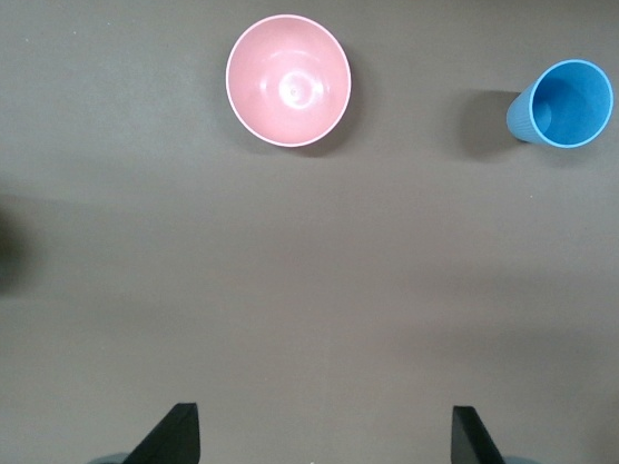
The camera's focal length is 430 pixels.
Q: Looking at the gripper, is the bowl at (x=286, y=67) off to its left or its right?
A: Left.
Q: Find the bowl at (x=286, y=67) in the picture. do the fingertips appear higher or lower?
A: Lower.
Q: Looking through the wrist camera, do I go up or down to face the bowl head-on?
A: Up.
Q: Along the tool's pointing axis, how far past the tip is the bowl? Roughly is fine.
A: Roughly 36 centimeters.
